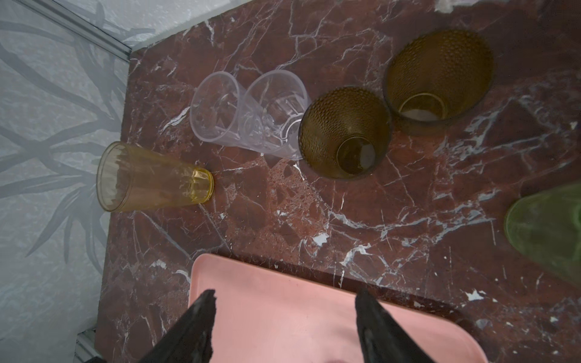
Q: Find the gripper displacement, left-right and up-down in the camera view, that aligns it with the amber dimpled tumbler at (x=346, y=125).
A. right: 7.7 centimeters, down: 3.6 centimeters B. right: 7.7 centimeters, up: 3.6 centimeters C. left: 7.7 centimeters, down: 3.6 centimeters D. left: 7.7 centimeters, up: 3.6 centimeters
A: B
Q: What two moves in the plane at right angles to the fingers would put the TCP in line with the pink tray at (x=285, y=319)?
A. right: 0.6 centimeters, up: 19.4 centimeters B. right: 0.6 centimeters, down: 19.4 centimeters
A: B
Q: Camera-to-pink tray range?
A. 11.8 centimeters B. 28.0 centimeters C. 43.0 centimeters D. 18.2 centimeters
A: B
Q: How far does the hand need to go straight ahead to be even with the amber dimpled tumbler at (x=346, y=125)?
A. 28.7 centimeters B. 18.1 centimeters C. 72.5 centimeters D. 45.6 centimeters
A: B
